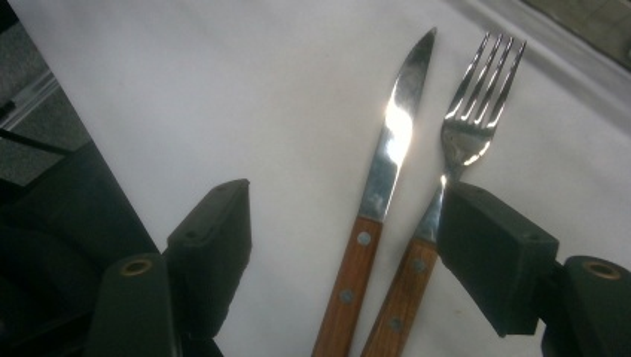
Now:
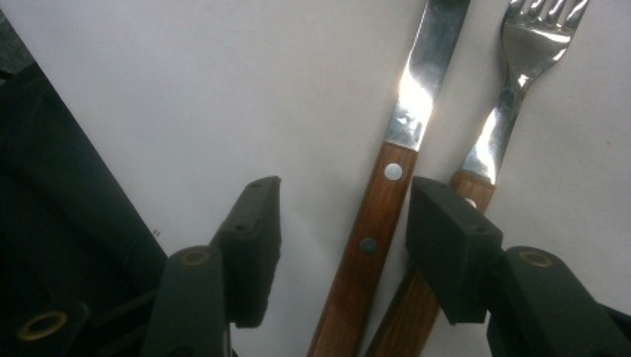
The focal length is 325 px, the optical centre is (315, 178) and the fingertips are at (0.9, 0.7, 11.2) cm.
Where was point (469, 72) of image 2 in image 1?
[420, 161]
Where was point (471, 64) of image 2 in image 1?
[421, 156]
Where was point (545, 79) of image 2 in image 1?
[476, 166]
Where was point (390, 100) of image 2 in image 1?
[362, 184]
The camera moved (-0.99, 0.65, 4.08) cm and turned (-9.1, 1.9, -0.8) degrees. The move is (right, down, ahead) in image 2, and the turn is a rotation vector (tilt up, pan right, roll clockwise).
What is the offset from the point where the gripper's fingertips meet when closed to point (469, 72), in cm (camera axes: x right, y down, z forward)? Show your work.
Match in image 1: (420, 161)
Lens distortion: small
Corrected for the turn = (420, 161) rotated by (9.1, -1.9, 0.8) degrees = (411, 110)
Disparity in x = 411 − 469 = -58 px
Pixels from centre = 411 − 315 = 96 px
Depth = (focal length × move right − pixels from centre × move ahead) / disparity = (325 × (-0.99) − 96 × 4.08) / (-58) = (-321.75 − 391.68) / (-58) = -713.43 / (-58) = 12.3 cm
Right of the camera = (x − centre x) × depth / focal length = (469 − 315) × 12.3 / 325 = 5.8 cm
Down from the camera = (y − centre y) × depth / focal length = (72 − 178) × 12.3 / 325 = -4.0 cm
From the fingertips = (right, down, depth) − fingertips = (5.8, -4.0, 12.3) − (0.9, 0.7, 11.2) = (4.9, -4.7, 1.1) cm
If I closed now, would that point be between the fingertips? no
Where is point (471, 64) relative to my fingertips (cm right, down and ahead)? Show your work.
Match in image 1: (421, 156)
Lens distortion: small
Corrected for the turn = (421, 156) rotated by (9.1, -1.9, 0.8) degrees = (412, 105)
Disparity in x = 412 − 471 = -59 px
Pixels from centre = 412 − 315 = 97 px
Depth = (focal length × move right − pixels from centre × move ahead) / disparity = (325 × (-0.99) − 97 × 4.08) / (-59) = (-321.75 − 395.76) / (-59) = -717.51 / (-59) = 12.2 cm
Right of the camera = (x − centre x) × depth / focal length = (471 − 315) × 12.2 / 325 = 5.9 cm
Down from the camera = (y − centre y) × depth / focal length = (64 − 178) × 12.2 / 325 = -4.3 cm
From the fingertips = (right, down, depth) − fingertips = (5.9, -4.3, 12.2) − (0.9, 0.7, 11.2) = (5.0, -5.0, 1.0) cm
If I closed now, would that point be between the fingertips? no
